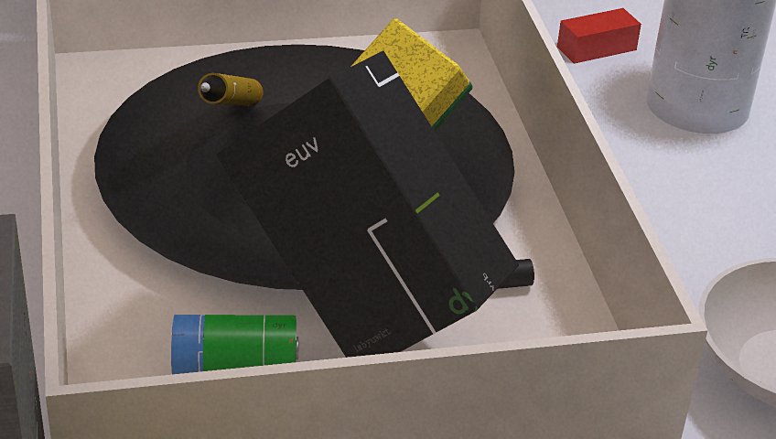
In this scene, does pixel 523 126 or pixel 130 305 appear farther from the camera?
pixel 523 126

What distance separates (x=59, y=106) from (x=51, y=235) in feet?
0.76

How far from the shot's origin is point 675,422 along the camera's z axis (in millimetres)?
725

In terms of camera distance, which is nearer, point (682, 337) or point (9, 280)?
point (9, 280)

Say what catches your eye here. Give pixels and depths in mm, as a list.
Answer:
- marker (230, 90): 846 mm
- box (370, 211): 701 mm

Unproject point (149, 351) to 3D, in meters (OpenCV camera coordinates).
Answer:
(-0.122, 0.068, 0.764)

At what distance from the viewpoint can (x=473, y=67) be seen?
39.19 inches

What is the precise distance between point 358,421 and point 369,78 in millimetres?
165

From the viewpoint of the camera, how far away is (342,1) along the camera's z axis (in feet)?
3.28

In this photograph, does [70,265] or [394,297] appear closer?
[394,297]

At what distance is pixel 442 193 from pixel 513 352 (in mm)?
93

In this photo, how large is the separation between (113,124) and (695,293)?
0.36 m

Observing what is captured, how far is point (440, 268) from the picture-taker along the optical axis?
69.6 cm

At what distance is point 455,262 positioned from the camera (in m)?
0.70

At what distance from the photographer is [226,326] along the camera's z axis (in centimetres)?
73.3

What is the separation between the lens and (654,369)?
699 millimetres

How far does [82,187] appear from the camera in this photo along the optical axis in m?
0.87

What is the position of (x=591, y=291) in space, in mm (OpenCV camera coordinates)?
(112, 39, 819)
